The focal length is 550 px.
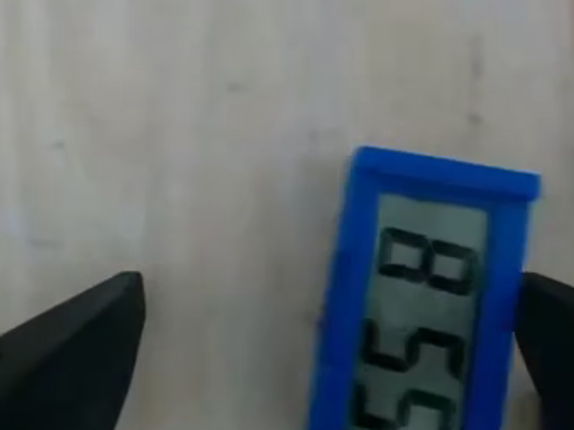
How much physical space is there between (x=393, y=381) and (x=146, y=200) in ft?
0.21

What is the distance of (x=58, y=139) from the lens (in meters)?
0.12

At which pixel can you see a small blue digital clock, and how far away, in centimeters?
(424, 329), 10.7 centimeters

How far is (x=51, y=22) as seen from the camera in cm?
12.1

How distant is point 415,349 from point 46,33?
0.10 metres

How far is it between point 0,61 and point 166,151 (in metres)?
0.04

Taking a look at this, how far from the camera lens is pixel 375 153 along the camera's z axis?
0.11 m

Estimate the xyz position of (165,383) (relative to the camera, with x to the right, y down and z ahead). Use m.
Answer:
(-0.026, 0.036, 0.119)

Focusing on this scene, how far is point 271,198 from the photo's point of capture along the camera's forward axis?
4.77 inches

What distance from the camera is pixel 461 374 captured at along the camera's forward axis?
10.7cm

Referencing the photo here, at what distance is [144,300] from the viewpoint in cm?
11.0

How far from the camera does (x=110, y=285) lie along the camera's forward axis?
0.10 m

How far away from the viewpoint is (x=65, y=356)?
75mm

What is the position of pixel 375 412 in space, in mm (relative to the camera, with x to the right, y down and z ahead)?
(17, 38, 107)

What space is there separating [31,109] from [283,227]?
6.2 cm
